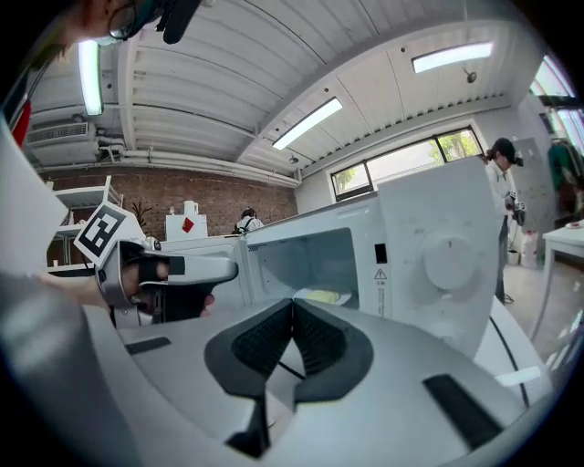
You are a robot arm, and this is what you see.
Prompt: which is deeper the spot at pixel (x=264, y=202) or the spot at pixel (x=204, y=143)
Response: the spot at pixel (x=264, y=202)

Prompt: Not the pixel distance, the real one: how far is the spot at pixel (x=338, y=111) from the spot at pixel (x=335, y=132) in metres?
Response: 0.50 metres

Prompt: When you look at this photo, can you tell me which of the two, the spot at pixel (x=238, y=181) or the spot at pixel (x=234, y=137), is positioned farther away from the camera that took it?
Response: the spot at pixel (x=238, y=181)

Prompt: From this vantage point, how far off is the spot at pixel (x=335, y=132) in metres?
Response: 2.13 metres

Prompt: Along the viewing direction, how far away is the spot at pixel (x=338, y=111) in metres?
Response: 1.63 metres

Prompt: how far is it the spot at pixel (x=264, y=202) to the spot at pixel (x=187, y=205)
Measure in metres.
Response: 1.70 metres

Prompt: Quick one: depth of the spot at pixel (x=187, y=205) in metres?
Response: 1.52 metres

